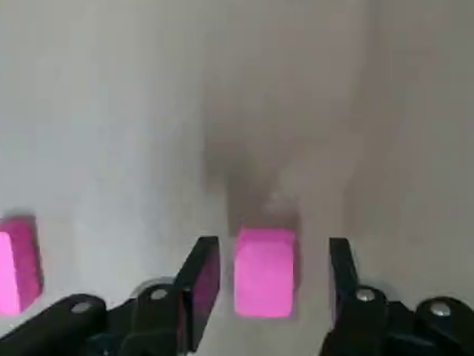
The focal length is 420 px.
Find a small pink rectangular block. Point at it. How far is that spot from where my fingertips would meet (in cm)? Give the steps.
Where the fingertips would meet: at (274, 258), depth ≈ 15.6 cm
Small pink rectangular block: at (263, 273), depth ≈ 16.6 cm
Ahead = object depth − fingertip depth = 16.6 − 15.6 = 1.0 cm
Right of the fingertips ≈ -0.5 cm
Down from the fingertips ≈ 0.9 cm
Straight-line distance = √(ahead² + right² + down²) = √(1.0² + (-0.5)² + 0.9²) = 1.4 cm
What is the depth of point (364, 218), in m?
0.171
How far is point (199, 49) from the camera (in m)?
0.163
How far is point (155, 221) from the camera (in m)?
0.176
